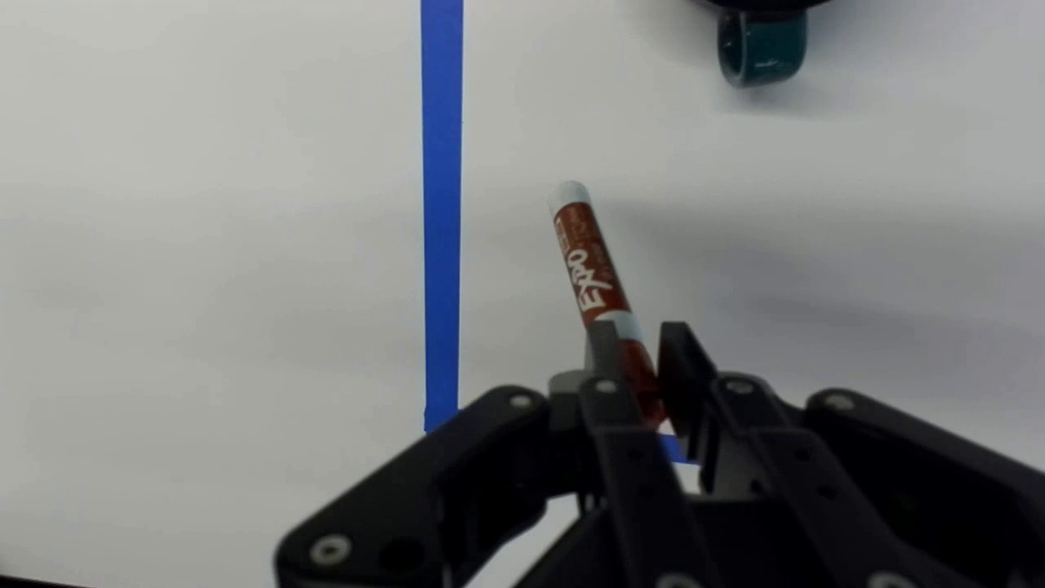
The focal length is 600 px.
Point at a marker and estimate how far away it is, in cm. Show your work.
Pixel: (600, 296)
Opposite edges: (581, 317), (626, 299)
Size in the image = √((626 - 581)² + (317 - 299)²) = 48 px
Physical size ≈ 1.5 cm
Depth = focal length × physical size / size in the image = 600 × 1.5 / 48 = 18.8 cm
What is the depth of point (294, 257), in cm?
40.1
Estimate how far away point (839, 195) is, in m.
0.34
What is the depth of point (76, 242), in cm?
41.7
